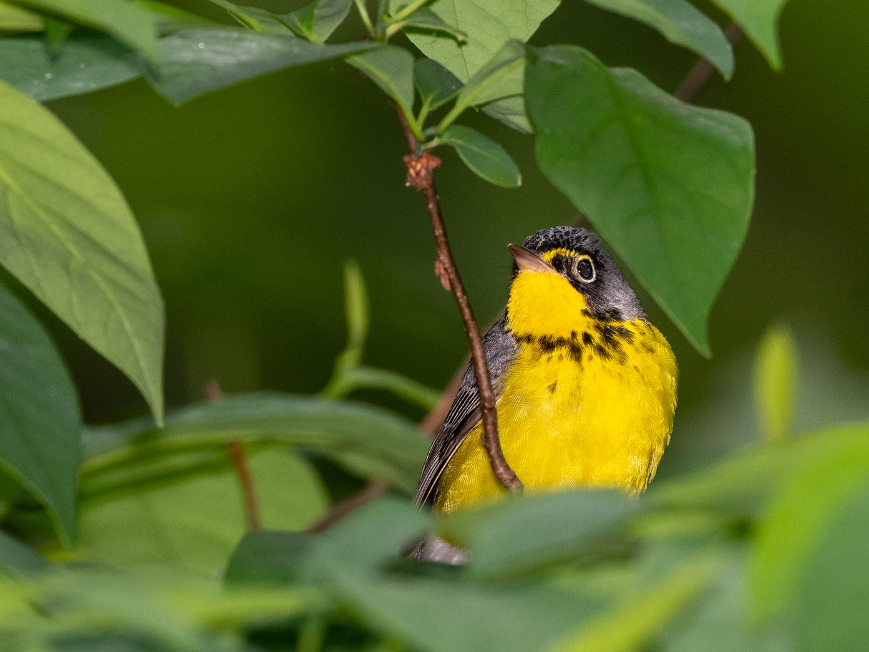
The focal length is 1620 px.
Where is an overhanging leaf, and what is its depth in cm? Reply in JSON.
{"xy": [645, 175], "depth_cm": 31.9}
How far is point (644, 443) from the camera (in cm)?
60.4
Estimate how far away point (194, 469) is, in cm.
52.1
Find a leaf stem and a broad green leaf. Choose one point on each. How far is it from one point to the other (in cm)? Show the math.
Leaf stem: pixel (464, 304), depth ~ 37.7 cm
Broad green leaf: pixel (273, 423), depth ~ 41.8 cm
Difference across the image ~ 5.6 cm
Depth difference = 41.8 - 37.7 = 4.1 cm
Distance = sqrt(difference across the image**2 + depth difference**2) = sqrt(5.6**2 + 4.1**2) = 6.9 cm
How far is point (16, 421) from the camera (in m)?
0.334
